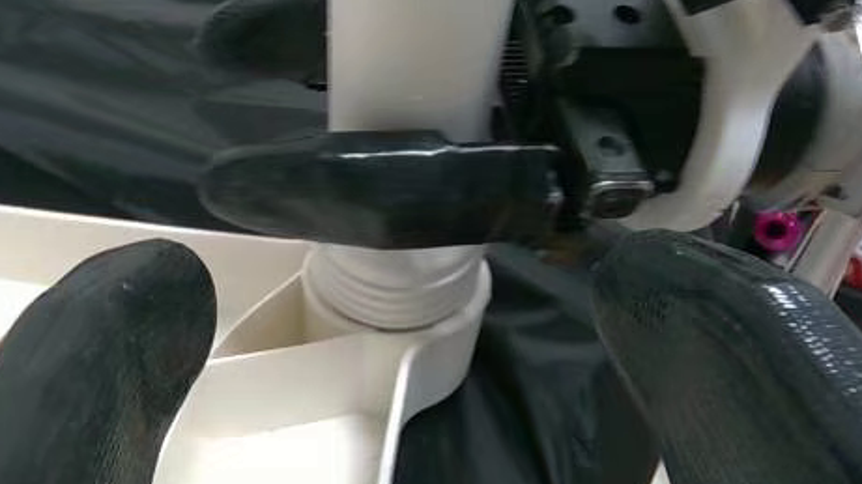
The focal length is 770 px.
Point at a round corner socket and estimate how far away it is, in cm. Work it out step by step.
Location: (389, 322)
Edges: (303, 286), (475, 290)
Apparent span = sqrt((475 - 303)^2 + (290 - 286)^2) = 172 px
Actual span ≈ 4.7 cm
Distance = focal length * actual span / apparent span = 770 * 4.7 / 172 = 21.0 cm
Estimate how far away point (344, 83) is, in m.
0.156
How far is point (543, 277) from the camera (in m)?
0.269
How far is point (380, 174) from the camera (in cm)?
14.5
